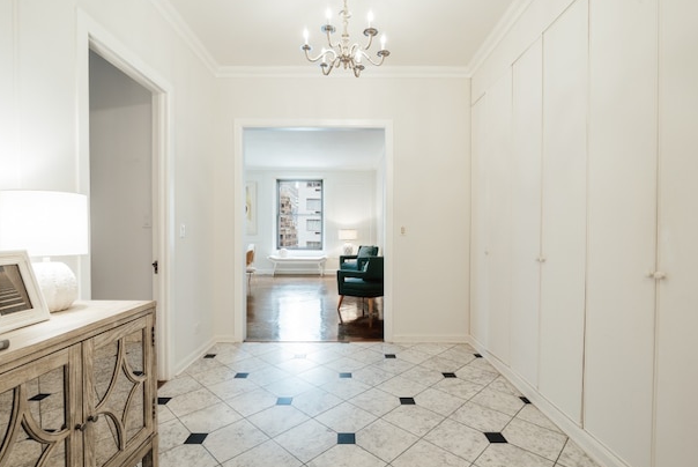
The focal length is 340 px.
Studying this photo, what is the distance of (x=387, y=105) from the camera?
3564 millimetres

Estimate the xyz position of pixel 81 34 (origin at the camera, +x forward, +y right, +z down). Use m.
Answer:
(1.74, -1.40, -1.04)

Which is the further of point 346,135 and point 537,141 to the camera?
point 346,135

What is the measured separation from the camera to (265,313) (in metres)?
4.88

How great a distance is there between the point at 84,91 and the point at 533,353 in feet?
10.5

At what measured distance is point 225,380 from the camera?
2670mm

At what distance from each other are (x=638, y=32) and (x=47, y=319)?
2.62 metres

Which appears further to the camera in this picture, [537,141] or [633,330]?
[537,141]

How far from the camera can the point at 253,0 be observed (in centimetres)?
250

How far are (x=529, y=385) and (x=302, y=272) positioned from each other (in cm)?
703

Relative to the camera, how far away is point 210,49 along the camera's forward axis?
3.18m

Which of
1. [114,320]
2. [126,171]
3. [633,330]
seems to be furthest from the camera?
[126,171]

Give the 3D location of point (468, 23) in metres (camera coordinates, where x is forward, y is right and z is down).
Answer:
(2.82, 1.00, -1.75)

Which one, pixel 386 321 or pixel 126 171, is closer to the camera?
pixel 126 171

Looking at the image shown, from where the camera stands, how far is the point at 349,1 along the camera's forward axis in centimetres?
252

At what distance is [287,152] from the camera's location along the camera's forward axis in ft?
23.3

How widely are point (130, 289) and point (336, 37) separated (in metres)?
2.80

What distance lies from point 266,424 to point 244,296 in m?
1.78

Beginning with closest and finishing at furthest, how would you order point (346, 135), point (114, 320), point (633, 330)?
point (114, 320) < point (633, 330) < point (346, 135)

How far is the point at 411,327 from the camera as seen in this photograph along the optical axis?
360 centimetres

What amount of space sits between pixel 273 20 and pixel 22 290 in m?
2.61

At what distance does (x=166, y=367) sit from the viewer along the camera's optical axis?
2649 mm

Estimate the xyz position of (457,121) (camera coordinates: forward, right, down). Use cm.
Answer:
(358, 115, -119)
